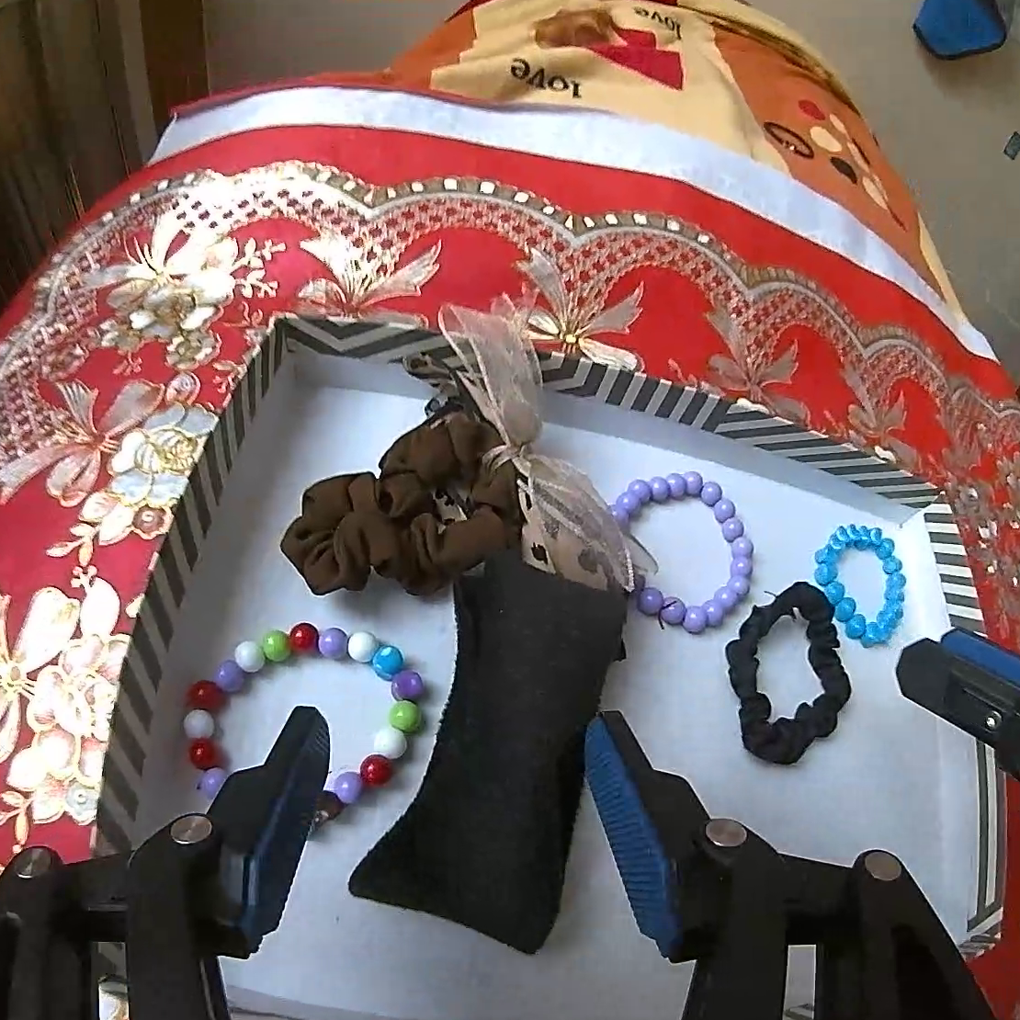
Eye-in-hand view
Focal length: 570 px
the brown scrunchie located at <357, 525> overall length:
2.9 in
